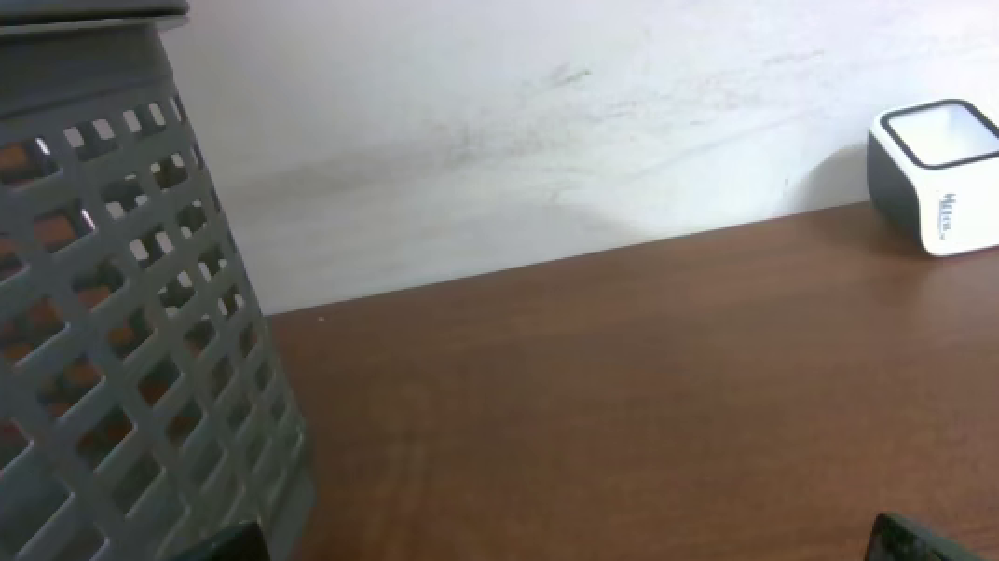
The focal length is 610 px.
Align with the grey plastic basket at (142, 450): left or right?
left
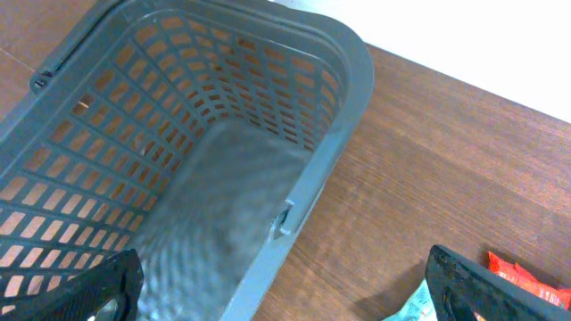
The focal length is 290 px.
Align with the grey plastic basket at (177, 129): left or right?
left
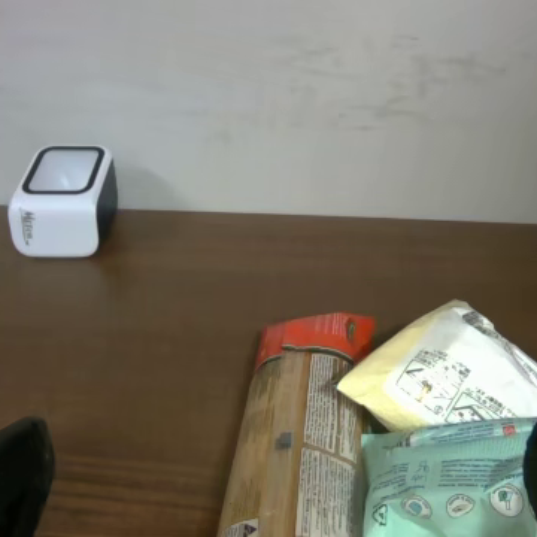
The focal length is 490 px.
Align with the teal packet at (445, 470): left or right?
right
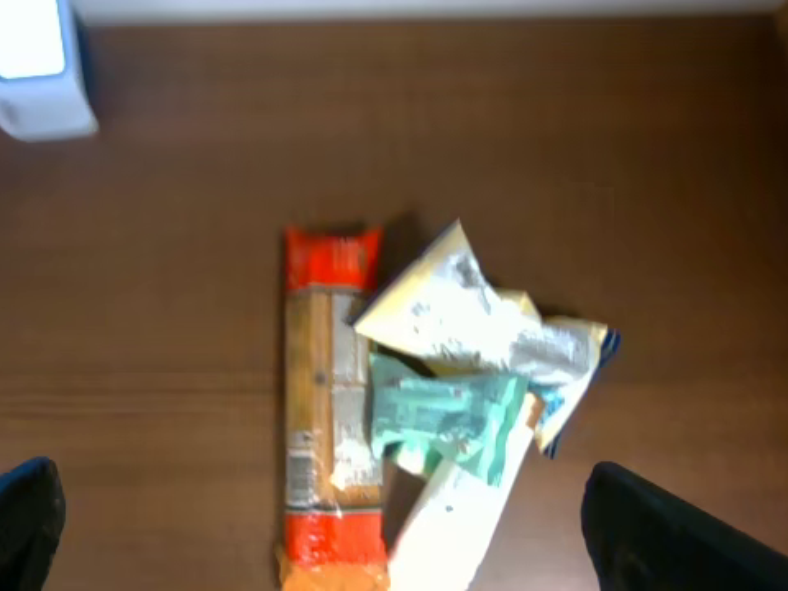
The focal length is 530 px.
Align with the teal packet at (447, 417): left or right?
right
